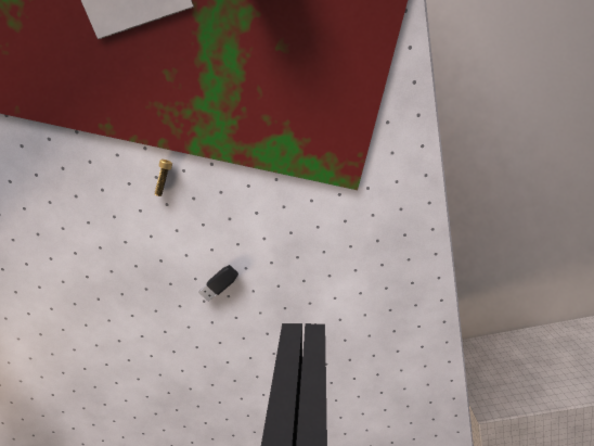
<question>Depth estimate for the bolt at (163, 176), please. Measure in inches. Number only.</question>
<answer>11</answer>
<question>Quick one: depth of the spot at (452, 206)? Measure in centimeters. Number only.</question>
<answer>113</answer>
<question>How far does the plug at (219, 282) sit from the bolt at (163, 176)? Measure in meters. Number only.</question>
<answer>0.10</answer>
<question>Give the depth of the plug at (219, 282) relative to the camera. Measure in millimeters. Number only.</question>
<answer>306</answer>
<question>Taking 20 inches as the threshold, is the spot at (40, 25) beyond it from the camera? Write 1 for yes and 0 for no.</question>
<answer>0</answer>
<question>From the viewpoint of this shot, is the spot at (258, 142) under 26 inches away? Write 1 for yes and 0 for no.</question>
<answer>1</answer>
